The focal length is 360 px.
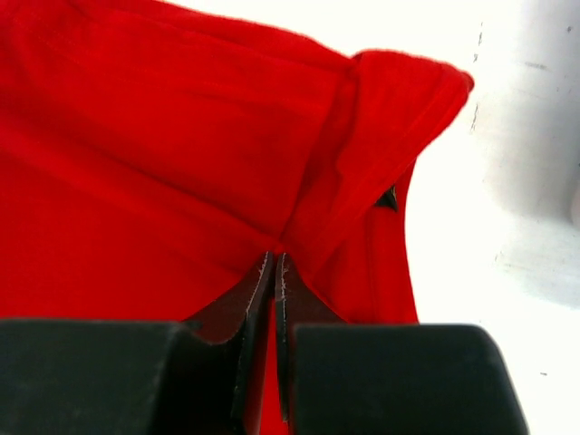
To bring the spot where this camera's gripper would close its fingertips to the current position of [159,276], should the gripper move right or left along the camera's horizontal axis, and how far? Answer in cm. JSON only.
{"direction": "left", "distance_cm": 6.3}

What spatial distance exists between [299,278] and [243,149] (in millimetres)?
86

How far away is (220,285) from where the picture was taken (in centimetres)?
18.5

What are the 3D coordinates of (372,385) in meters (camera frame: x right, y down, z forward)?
(0.007, 0.014, 0.030)

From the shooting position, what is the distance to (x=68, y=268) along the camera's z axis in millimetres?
188

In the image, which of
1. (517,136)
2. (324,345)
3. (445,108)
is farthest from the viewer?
(517,136)

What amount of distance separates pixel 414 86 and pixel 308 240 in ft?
0.290

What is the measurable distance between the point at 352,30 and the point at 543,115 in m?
0.110

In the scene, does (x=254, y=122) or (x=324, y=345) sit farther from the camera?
(x=254, y=122)

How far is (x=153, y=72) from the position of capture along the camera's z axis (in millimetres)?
175

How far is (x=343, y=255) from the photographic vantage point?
0.179m

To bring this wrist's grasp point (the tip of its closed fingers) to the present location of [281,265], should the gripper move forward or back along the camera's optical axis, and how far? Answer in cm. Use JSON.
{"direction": "back", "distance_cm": 2.1}

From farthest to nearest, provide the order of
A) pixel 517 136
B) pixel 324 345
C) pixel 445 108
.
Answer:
pixel 517 136 → pixel 445 108 → pixel 324 345

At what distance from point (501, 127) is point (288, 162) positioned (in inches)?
4.53

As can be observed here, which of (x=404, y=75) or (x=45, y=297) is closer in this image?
(x=404, y=75)

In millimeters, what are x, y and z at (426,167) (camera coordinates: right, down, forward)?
(73, -30, 190)

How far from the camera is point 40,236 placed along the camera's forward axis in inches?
7.35

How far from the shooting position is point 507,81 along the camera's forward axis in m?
0.182

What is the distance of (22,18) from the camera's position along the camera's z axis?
0.572ft

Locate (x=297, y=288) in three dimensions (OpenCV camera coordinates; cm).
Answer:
(0.2, 1.9, 10.4)

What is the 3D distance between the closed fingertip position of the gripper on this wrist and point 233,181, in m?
0.051

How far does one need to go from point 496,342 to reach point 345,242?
4.44 inches

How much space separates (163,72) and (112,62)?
26 millimetres

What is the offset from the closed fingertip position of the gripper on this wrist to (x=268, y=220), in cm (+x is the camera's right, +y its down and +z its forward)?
(-0.5, -1.8, 2.9)

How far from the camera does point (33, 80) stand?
0.175 metres

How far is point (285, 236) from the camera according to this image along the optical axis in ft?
0.586

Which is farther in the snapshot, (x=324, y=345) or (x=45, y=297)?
(x=45, y=297)
